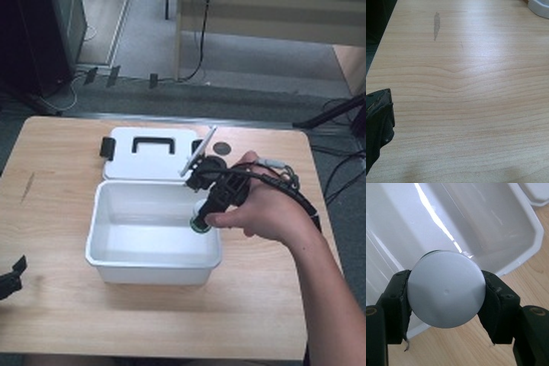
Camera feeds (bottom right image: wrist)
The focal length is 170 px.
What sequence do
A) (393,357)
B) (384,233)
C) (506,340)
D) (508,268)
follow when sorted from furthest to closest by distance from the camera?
(393,357) > (384,233) > (508,268) > (506,340)

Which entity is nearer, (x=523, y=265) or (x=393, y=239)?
(x=393, y=239)

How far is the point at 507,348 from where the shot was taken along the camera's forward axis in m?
0.31

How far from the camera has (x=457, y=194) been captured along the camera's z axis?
267 mm

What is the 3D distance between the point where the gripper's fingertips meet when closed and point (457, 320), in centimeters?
3.3

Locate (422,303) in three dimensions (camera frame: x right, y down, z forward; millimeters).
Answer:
(-18, 15, 83)

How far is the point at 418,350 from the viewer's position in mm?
283

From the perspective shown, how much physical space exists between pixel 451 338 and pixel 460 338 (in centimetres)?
1.5

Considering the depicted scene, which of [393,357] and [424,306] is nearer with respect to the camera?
[424,306]

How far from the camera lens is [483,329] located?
0.30 m

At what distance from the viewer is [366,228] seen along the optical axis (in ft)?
0.81

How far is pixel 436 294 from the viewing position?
8.3cm

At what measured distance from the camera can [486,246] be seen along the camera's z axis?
28.0 cm

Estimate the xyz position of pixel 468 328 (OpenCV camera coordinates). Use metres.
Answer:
(0.018, 0.093, 0.294)

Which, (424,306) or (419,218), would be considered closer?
(424,306)

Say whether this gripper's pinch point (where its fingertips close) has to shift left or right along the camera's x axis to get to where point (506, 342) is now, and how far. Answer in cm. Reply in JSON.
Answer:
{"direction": "right", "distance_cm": 3.3}

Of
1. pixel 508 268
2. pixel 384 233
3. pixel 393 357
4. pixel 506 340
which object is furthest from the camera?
pixel 393 357

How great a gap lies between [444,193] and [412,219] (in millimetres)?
67

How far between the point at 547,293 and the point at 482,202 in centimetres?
19.0

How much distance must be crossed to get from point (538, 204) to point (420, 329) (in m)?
0.27

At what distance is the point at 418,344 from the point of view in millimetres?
282

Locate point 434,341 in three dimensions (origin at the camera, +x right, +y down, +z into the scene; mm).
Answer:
(-41, 116, 286)

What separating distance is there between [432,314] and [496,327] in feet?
0.10

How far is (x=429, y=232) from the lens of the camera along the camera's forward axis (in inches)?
10.49

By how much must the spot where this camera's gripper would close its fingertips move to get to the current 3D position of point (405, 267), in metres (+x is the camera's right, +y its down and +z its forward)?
(-0.076, -0.018, 0.152)

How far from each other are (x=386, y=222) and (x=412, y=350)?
0.730 feet

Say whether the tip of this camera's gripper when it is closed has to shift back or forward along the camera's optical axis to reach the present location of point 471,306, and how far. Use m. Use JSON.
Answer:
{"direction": "back", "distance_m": 0.025}
